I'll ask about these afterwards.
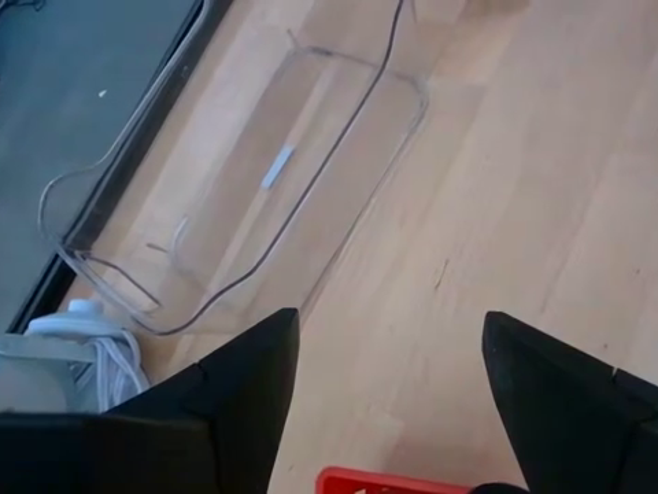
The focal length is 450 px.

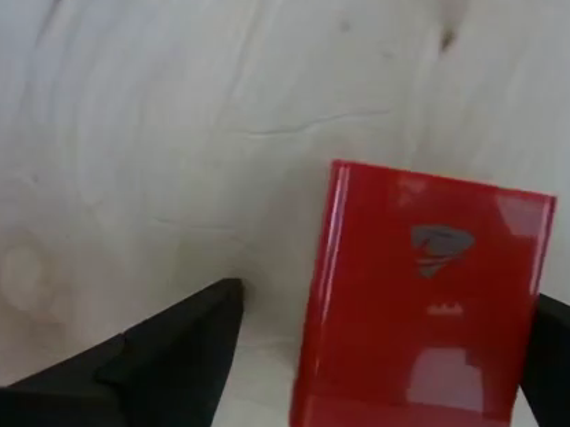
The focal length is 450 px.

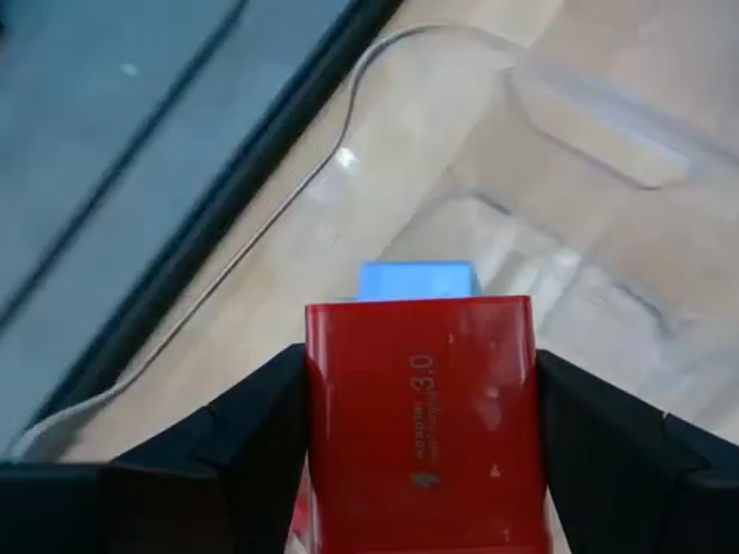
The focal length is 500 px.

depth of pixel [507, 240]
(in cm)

Approx. 26.7 centimetres.

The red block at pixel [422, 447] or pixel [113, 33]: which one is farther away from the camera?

Pixel [113, 33].

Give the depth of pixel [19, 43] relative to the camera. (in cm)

Approx. 208.2 centimetres.

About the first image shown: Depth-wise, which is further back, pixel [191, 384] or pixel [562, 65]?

Pixel [562, 65].

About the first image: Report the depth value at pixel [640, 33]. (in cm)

Approx. 28.8 centimetres.

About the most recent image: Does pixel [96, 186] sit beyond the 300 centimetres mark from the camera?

No.

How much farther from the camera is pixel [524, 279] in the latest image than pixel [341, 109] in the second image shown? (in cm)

15.1 centimetres.

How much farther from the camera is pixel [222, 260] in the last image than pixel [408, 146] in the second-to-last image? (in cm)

21.4 centimetres.

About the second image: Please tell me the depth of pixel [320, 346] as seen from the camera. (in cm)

Approx. 8.6 centimetres.

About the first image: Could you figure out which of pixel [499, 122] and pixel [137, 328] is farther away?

Pixel [137, 328].

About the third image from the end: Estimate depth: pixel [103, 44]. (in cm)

Approx. 206.9 centimetres.

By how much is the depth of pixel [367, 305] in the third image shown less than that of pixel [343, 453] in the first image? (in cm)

18.4 centimetres.

